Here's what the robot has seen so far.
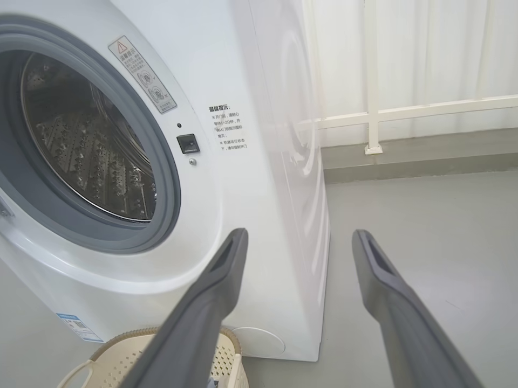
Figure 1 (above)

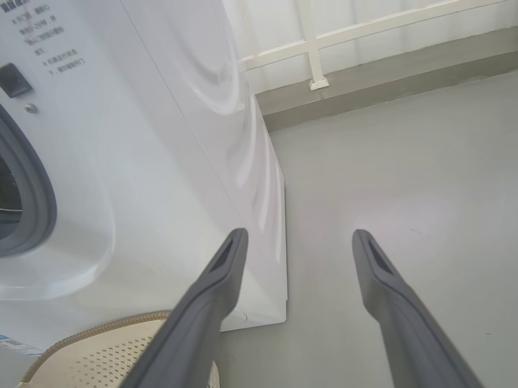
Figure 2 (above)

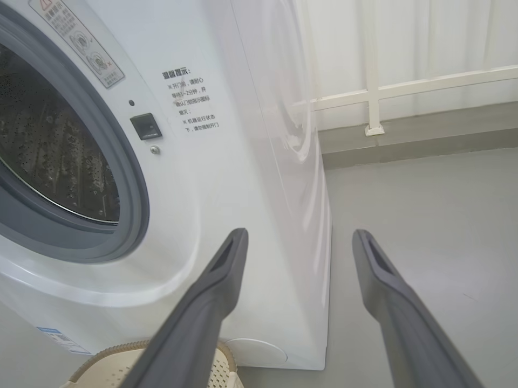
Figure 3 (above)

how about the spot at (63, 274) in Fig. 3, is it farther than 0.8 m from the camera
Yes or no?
No.
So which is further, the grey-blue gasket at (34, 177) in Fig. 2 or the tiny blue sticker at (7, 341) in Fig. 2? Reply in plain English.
Of the grey-blue gasket at (34, 177) in Fig. 2 and the tiny blue sticker at (7, 341) in Fig. 2, the more remote from the camera is the tiny blue sticker.
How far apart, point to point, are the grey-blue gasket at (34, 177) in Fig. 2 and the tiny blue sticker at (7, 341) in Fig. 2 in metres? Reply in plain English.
The direct distance between the grey-blue gasket at (34, 177) in Fig. 2 and the tiny blue sticker at (7, 341) in Fig. 2 works out to 0.465 m.
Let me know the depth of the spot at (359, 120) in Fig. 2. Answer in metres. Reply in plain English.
The spot at (359, 120) in Fig. 2 has a depth from the camera of 0.873 m.
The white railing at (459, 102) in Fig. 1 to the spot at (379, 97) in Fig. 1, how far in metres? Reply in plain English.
Between the white railing at (459, 102) in Fig. 1 and the spot at (379, 97) in Fig. 1, the distance is 0.287 m.
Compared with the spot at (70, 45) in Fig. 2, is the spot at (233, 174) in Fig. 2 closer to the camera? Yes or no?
No.
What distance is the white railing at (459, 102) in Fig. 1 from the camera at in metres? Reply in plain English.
Along the camera's viewing axis, the white railing at (459, 102) in Fig. 1 is 0.880 m out.
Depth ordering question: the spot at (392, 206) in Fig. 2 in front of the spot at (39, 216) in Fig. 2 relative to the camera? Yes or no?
No.
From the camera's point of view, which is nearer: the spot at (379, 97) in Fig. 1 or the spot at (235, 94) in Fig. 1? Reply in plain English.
Measured from the camera, the closer of the spot at (379, 97) in Fig. 1 and the spot at (235, 94) in Fig. 1 is the spot at (235, 94) in Fig. 1.
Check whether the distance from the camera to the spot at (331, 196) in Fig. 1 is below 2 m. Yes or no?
Yes.
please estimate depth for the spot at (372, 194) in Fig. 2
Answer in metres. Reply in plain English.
The z-distance from the camera to the spot at (372, 194) in Fig. 2 is 0.612 m.
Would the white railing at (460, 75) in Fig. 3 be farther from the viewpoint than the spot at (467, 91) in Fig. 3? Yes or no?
No.
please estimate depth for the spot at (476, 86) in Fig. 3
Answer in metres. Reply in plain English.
The photo places the spot at (476, 86) in Fig. 3 at a depth of 0.912 m.
